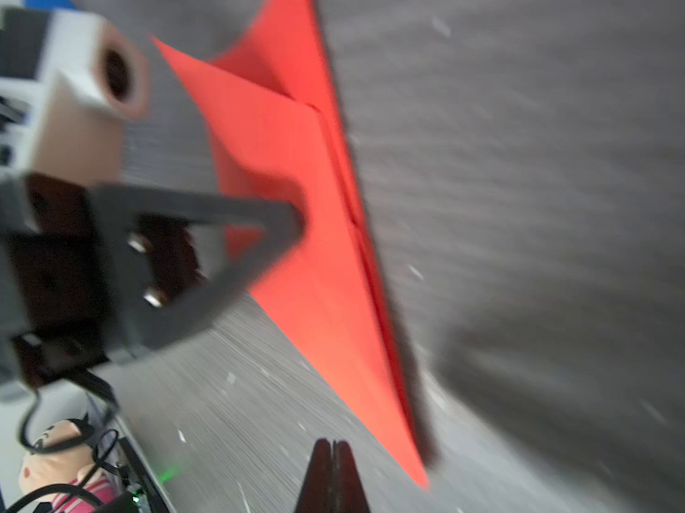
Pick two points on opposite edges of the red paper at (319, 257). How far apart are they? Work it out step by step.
Actual span ~ 18.3 cm
Opposite edges: (240, 40), (391, 455)
Span in pixels = sqrt((391 - 240)**2 + (455 - 40)**2) = 442 px
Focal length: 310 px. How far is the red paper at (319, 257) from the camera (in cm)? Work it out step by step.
Distance = focal length * actual span / span in pixels = 310 * 18.3 / 442 = 12.8 cm
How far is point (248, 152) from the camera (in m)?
0.145
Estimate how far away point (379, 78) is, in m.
0.104
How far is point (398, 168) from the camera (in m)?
0.105
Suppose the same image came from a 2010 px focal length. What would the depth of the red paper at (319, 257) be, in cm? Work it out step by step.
Distance = focal length * actual span / span in pixels = 2010 * 18.3 / 442 = 83.2 cm
